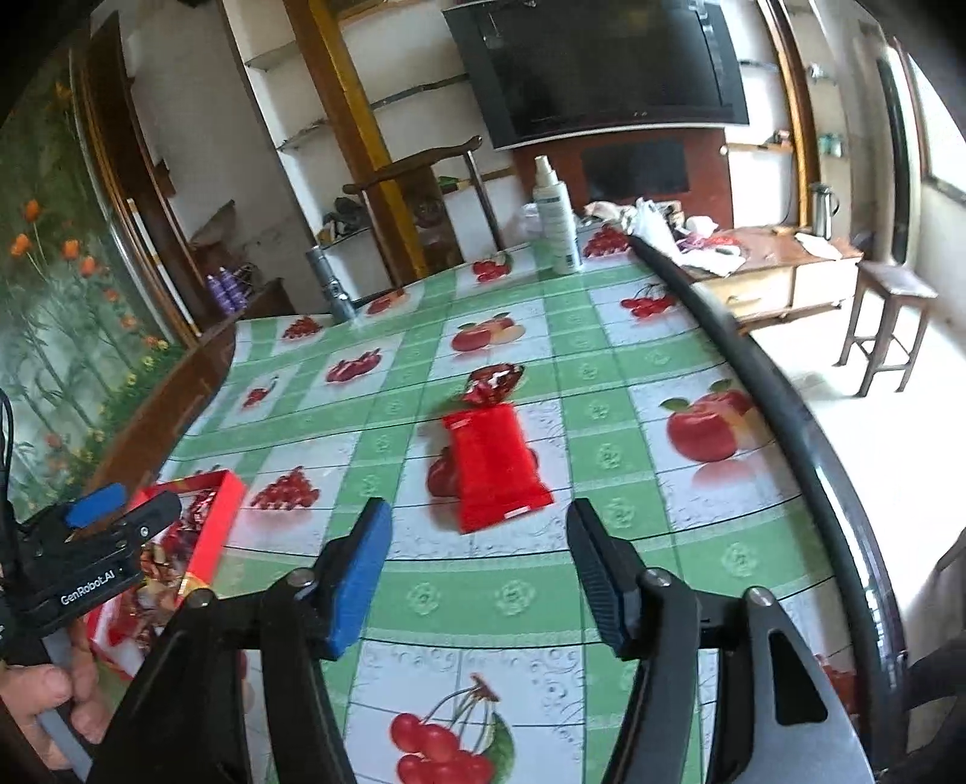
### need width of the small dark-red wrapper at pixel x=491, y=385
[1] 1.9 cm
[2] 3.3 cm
[2]

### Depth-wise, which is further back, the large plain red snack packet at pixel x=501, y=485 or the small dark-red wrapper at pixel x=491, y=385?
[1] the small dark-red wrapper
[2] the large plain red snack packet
[1]

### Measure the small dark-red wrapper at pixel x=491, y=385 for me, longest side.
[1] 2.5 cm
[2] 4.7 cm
[2]

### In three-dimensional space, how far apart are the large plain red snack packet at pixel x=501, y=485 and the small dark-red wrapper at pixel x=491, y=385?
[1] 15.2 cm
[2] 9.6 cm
[2]

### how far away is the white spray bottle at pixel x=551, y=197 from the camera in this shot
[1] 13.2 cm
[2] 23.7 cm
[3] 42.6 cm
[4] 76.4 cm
[3]

